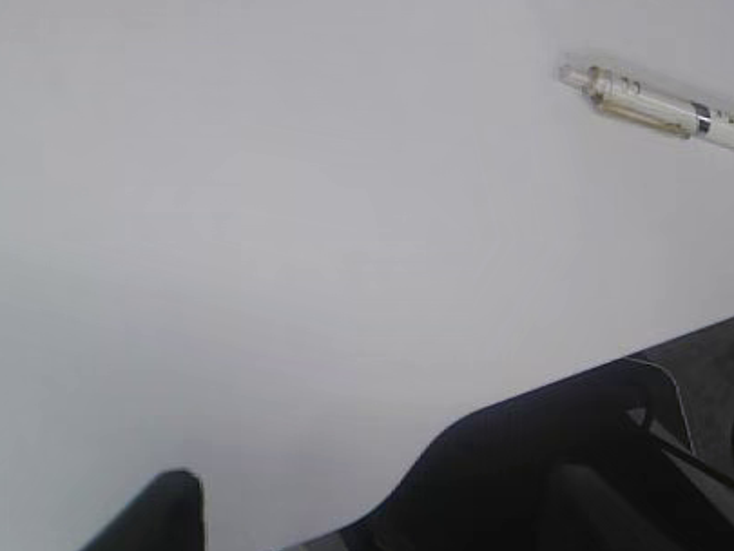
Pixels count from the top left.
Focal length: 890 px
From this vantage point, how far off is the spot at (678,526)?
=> 676 mm
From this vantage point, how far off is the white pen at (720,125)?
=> 359 mm
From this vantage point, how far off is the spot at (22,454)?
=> 310 mm
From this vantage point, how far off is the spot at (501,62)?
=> 348 mm
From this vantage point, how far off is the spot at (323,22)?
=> 332 mm
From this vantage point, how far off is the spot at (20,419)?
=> 310 mm
